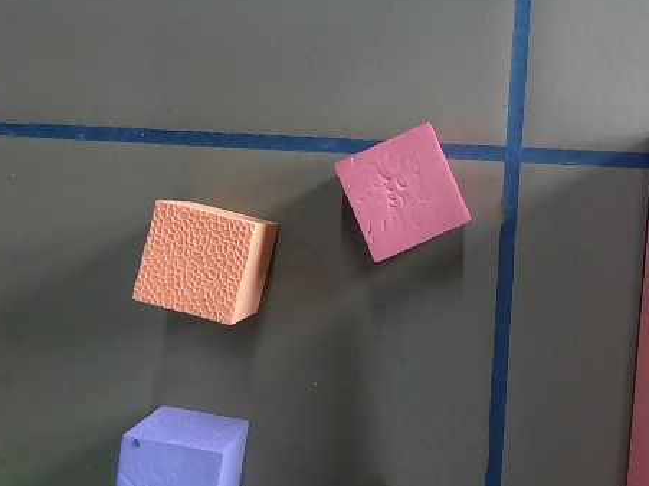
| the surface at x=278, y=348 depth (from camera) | 444mm. |
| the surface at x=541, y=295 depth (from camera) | 418mm. |
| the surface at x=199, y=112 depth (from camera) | 447mm. |
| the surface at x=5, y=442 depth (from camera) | 473mm. |
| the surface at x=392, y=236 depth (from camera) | 374mm. |
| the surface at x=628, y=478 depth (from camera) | 413mm. |
